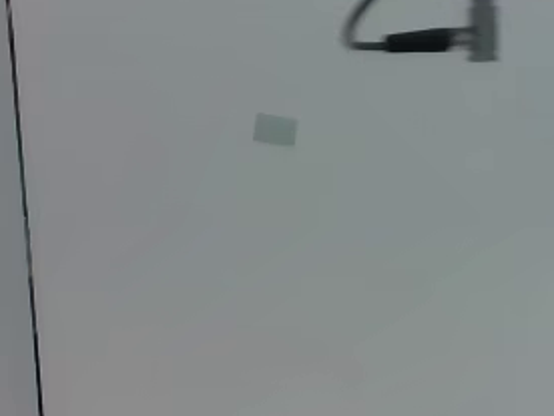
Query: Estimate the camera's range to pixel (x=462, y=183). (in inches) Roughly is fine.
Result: 33
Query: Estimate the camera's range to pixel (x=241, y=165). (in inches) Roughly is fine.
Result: 34
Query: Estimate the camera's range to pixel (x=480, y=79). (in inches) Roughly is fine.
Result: 32
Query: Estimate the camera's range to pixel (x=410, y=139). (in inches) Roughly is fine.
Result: 33
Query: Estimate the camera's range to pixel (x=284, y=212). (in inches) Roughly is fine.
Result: 34
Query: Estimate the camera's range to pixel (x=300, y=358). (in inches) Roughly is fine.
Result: 34
